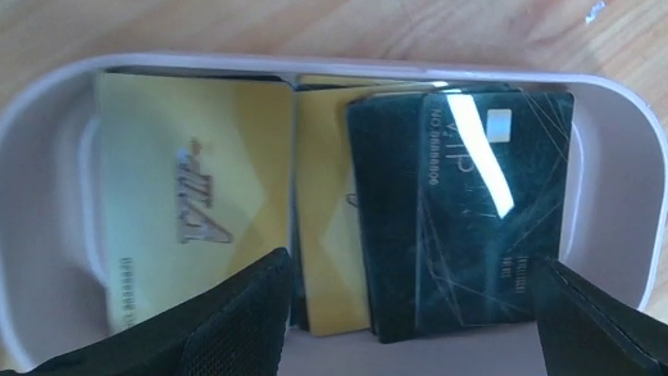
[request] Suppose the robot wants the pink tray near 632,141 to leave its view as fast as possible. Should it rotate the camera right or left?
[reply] left
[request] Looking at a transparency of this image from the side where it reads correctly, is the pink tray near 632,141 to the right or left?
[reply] right
